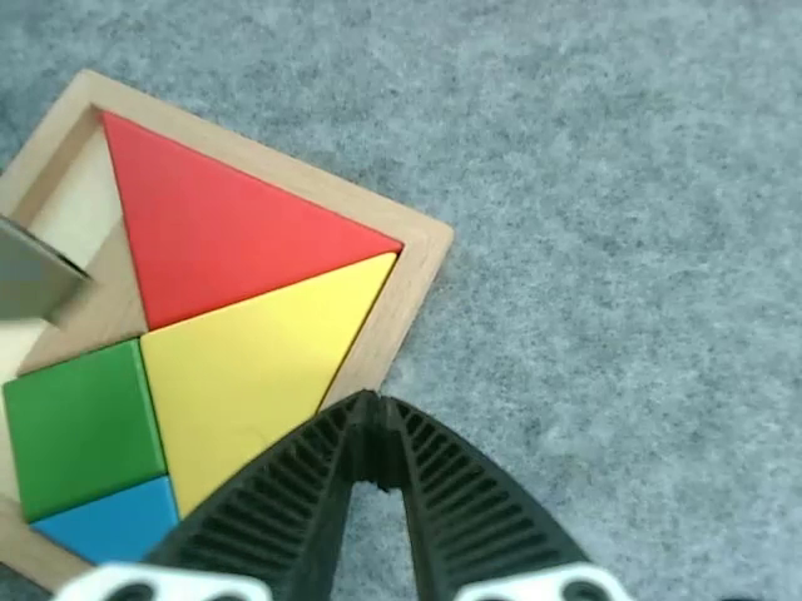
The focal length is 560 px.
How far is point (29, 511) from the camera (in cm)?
13.2
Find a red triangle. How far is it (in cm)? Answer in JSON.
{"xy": [218, 237], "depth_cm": 14.8}
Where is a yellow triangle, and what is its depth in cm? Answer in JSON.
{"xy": [238, 372], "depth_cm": 13.9}
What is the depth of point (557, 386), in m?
0.15
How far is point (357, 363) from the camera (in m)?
0.14
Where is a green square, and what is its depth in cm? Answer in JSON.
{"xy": [79, 413], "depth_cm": 13.6}
